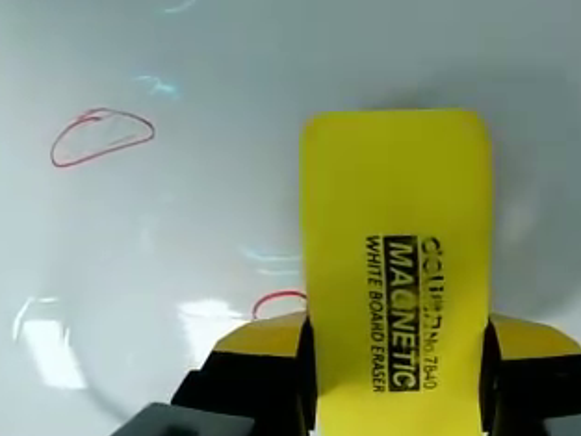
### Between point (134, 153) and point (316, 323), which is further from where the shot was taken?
Point (134, 153).

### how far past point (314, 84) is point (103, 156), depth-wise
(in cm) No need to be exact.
3cm.

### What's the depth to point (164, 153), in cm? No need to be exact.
14cm.

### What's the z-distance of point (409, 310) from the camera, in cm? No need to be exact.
9cm.

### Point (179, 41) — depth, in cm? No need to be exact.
14cm.

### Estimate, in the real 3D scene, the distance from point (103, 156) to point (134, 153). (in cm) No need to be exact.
2cm.

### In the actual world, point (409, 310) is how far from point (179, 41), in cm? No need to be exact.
12cm.

